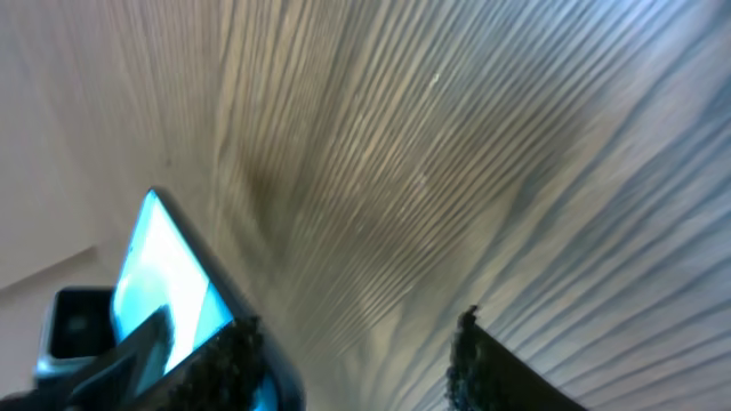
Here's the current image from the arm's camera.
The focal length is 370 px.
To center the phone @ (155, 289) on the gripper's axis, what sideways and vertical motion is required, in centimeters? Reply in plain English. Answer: In gripper coordinates, pointing the fingers straight at the phone @ (155, 289) calls for a shift of 9.2 cm left and 3.1 cm down.
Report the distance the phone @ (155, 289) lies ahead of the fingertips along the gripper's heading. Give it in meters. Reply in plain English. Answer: The forward distance from the fingertips along the approach axis to the phone @ (155, 289) is 0.060 m.
